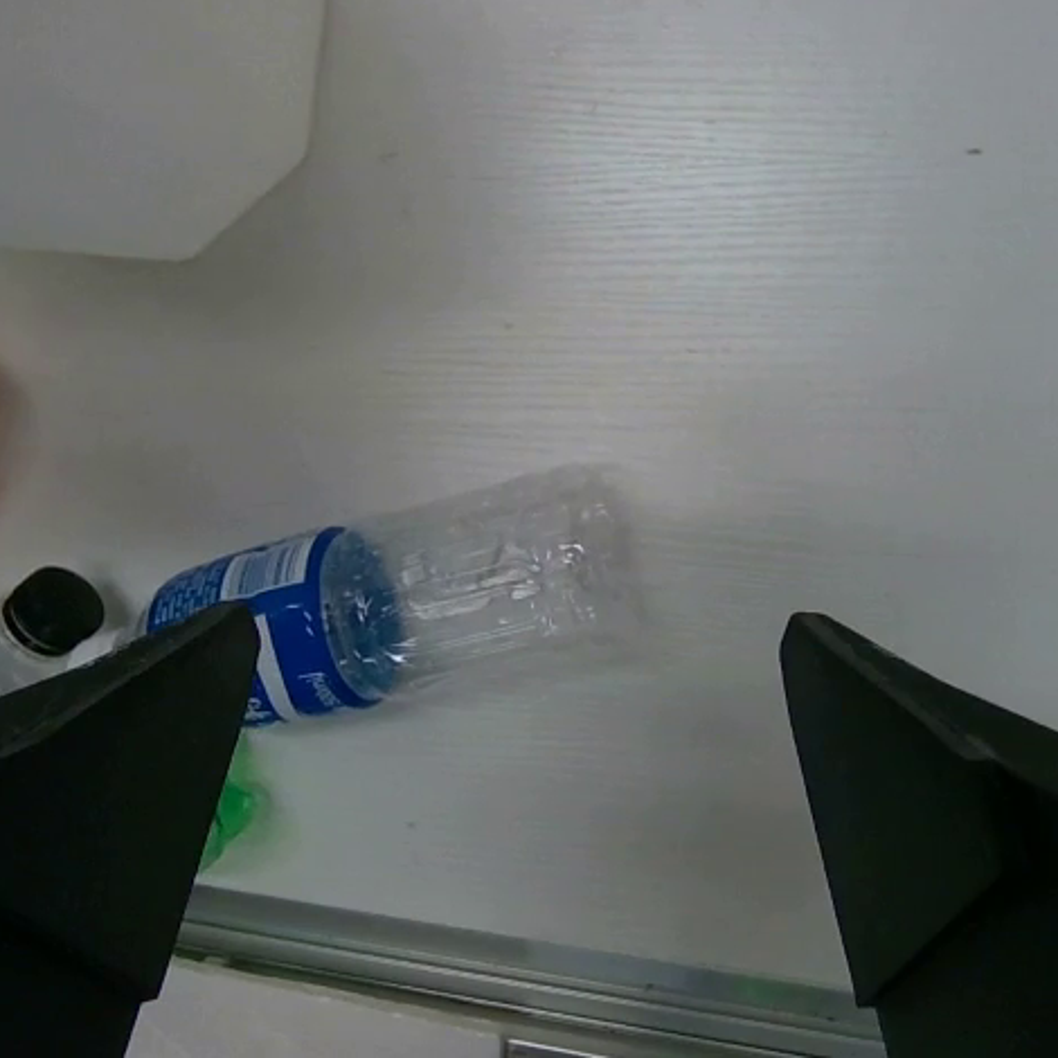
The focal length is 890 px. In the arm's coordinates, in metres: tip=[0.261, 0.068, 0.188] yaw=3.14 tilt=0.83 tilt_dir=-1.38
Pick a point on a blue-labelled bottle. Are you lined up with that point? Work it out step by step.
Blue-labelled bottle: pixel (397, 608)
Where the gripper would land if lowered straight down: (641, 542)
Offset right in the picture ≈ -0.093 m
Offset up in the picture ≈ -0.027 m
Picture right, in the arm's axes = (cos(yaw), sin(yaw)) = (cos(3.14), sin(3.14)) = (-1.000, 0.002)
Picture up, in the arm's axes = (-sin(yaw), cos(yaw)) = (-0.002, -1.000)
Move = offset right * picture right + offset up * picture up = -0.093 * (-1.000, 0.002) + (-0.027) * (-0.002, -1.000) = (0.093, 0.027) m
Target = tip + move = (0.261, 0.068) + (0.093, 0.027) = (0.354, 0.095) m
Distance to move = sqrt(0.093^2 + 0.027^2) = 0.097 m
Lined up (within 0.02 m)? 0.097 >= 0.02, so no
